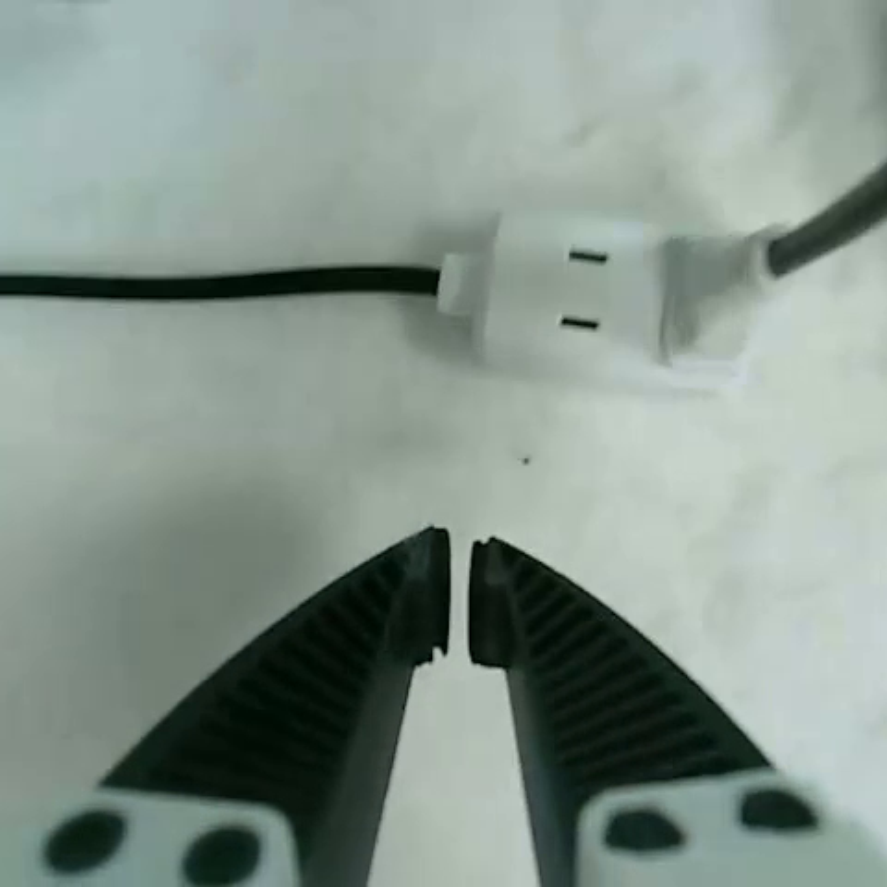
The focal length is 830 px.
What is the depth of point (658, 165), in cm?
16.3
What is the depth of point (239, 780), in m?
0.083
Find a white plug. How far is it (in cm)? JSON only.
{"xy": [640, 337], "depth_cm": 15.6}
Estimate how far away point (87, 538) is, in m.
0.158
